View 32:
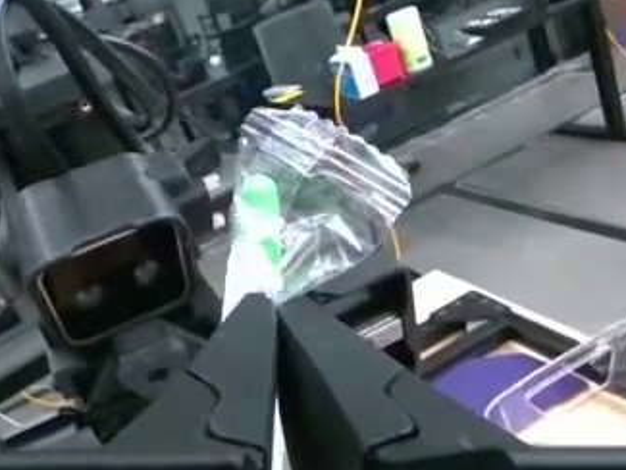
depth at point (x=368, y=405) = 6.8 centimeters.
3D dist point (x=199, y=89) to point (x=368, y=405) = 377.2 centimeters.
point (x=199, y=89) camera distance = 366.8 centimeters.
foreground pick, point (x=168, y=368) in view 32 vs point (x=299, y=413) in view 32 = Point (x=299, y=413) in view 32.
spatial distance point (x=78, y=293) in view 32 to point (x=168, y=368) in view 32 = 3.8 centimeters.
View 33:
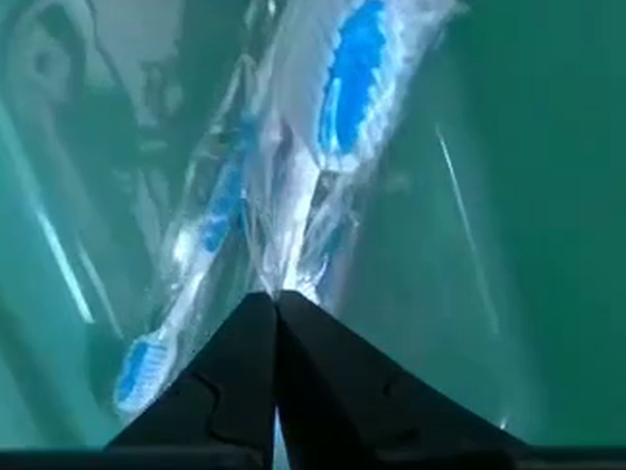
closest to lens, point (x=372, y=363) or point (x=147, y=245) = Point (x=372, y=363).
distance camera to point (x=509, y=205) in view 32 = 298.9 centimeters.
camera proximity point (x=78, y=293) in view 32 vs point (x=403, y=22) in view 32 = Point (x=78, y=293) in view 32.
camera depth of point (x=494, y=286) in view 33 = 23.4 centimeters.
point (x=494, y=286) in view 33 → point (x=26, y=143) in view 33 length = 17.1 centimeters.
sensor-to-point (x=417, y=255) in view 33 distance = 22.7 centimeters.
